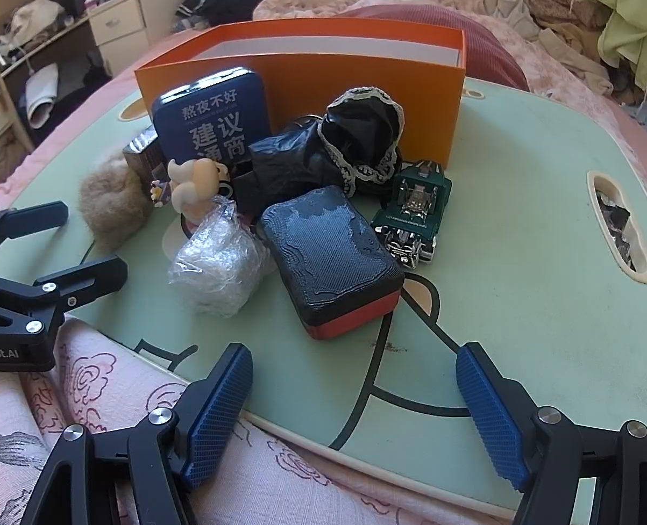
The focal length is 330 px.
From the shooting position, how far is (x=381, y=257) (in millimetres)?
117

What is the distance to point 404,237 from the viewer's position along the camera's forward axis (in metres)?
0.143

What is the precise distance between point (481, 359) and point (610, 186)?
8.32 inches

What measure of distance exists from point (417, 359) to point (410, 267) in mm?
44

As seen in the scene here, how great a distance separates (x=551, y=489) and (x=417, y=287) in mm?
105

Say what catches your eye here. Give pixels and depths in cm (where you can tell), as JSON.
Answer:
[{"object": "blue tin", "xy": [211, 122], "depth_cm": 16.1}, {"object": "black case", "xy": [332, 256], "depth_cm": 11.9}, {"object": "orange box", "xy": [354, 74], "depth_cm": 16.5}, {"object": "green lap table", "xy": [542, 240], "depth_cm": 15.1}, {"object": "black lace-trimmed bag", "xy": [354, 138]}, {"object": "toy car", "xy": [413, 214], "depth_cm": 14.9}]

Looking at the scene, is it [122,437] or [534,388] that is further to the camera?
[534,388]

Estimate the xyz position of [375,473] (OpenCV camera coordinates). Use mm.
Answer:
(16, 71, 95)

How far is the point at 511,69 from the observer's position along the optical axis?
30.0 cm

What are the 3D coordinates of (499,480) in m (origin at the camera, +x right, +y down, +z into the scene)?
(0.060, 0.078, 0.086)

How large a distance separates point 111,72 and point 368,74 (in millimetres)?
1685

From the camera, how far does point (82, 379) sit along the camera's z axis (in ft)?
0.307

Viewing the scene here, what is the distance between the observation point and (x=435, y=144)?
18.8 centimetres

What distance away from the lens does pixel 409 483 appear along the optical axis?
0.299 feet

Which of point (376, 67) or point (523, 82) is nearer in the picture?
point (376, 67)

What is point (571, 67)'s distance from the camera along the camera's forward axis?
680 mm

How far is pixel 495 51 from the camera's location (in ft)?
1.000

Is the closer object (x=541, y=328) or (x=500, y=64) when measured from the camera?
(x=541, y=328)
